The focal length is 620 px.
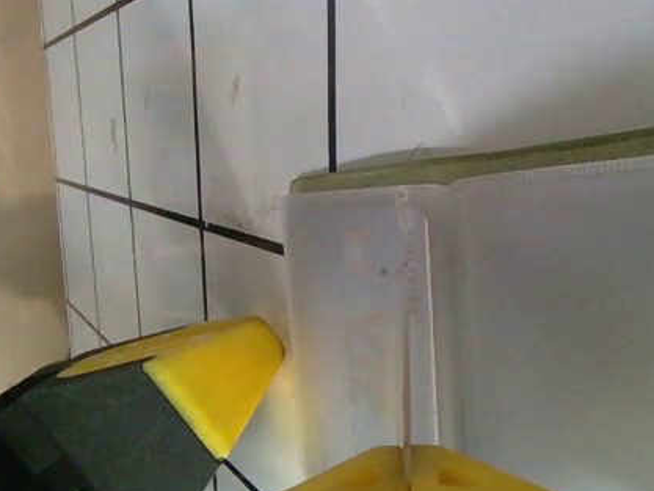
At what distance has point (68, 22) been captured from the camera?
41.7 cm

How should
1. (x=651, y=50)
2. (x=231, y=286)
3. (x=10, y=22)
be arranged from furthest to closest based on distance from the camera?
(x=10, y=22) > (x=231, y=286) > (x=651, y=50)

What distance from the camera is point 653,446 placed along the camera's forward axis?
8.6cm

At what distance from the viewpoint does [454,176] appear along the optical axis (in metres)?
0.130

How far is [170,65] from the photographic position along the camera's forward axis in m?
0.270

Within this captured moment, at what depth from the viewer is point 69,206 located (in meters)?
0.478

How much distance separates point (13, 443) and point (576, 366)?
152 millimetres

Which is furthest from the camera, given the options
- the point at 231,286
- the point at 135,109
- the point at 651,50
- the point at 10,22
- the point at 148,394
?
the point at 10,22

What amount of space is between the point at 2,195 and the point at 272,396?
450 millimetres

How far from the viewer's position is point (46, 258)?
597 millimetres

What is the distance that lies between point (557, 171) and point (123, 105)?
28.3cm

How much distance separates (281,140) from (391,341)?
3.39 inches

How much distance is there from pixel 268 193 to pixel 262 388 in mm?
62

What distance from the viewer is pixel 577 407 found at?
0.318 ft

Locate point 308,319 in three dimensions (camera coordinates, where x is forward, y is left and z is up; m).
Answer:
(0.170, 0.005, -0.020)

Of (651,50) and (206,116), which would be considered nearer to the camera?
(651,50)

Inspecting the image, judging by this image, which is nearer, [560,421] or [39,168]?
[560,421]

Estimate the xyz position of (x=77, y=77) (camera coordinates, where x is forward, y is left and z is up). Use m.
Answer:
(0.414, 0.157, 0.107)

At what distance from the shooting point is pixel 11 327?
59.3 centimetres

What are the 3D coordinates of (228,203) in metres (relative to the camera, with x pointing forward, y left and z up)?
(0.234, 0.036, 0.016)

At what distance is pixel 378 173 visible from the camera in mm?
152

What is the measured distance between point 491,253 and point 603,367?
0.092 ft
